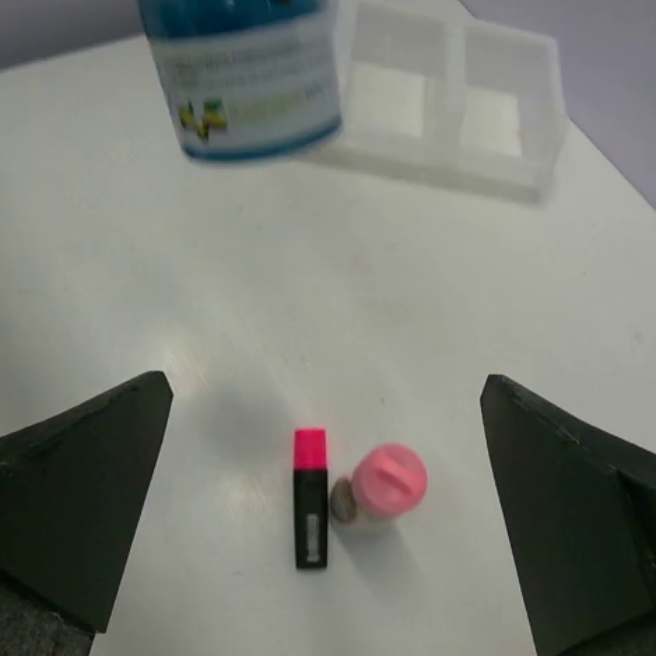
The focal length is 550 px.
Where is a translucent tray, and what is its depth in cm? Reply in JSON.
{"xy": [453, 104], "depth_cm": 54.5}
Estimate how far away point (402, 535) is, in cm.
43.2
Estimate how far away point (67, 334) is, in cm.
45.8
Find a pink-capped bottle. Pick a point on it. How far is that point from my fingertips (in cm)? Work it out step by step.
Where the fingertips would meet: at (322, 386), depth ~ 14.9 cm
Pink-capped bottle: at (385, 487), depth ~ 32.2 cm
Ahead = object depth - fingertip depth = 32.2 - 14.9 = 17.3 cm
Right of the fingertips ~ 3.0 cm
Down from the fingertips ~ 8.1 cm
Distance = sqrt(ahead**2 + right**2 + down**2) = sqrt(17.3**2 + 3.0**2 + 8.1**2) = 19.3 cm
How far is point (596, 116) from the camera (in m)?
0.649
